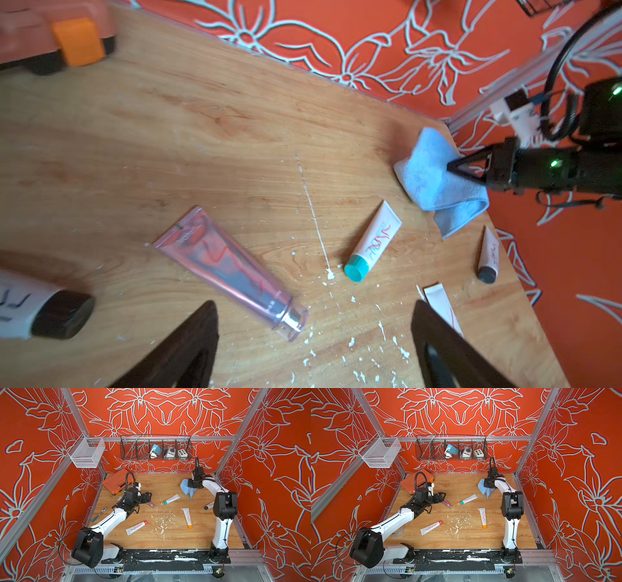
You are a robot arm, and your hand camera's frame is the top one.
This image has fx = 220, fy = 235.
- Am I, at my fingertips, closer than 0.35m to the pink tube at (232, 268)? Answer in JSON.
- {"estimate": true}
- Where is the teal tube at (375, 242) left-right relative to the gripper fingers, and how far in m? Answer in JSON. Positive means right.
- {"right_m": 0.091}
- Does the TCP fall short of the teal tube at (375, 242) after 0.28m along its heading? Answer in JSON.
- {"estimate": false}
